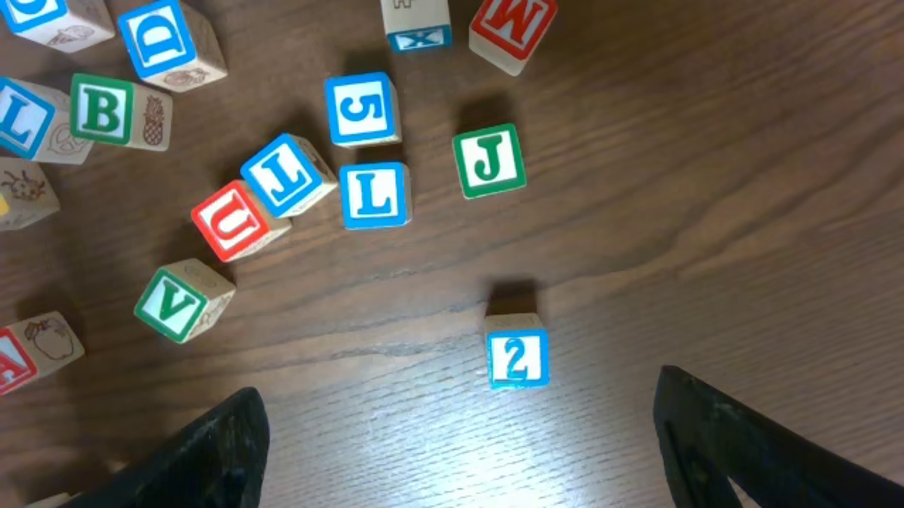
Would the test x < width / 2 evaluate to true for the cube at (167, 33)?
yes

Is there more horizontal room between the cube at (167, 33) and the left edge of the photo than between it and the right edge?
no

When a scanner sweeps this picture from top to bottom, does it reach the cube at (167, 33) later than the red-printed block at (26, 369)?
no

